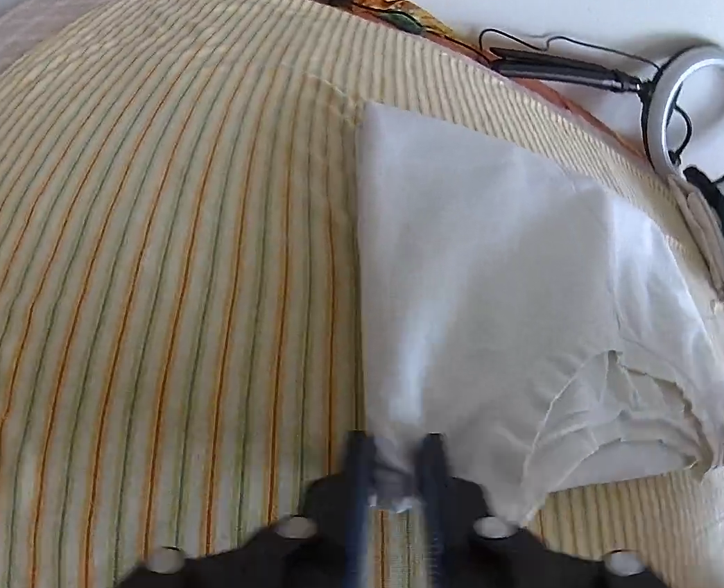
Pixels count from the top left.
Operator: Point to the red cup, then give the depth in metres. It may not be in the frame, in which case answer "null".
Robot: null
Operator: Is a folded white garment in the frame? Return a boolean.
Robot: true
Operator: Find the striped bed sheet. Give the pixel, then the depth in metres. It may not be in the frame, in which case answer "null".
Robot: x=111, y=315, 0.125 m
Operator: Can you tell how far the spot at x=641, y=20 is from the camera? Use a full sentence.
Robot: The spot at x=641, y=20 has a depth from the camera of 0.373 m.
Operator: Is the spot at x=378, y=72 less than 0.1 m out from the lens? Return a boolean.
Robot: false
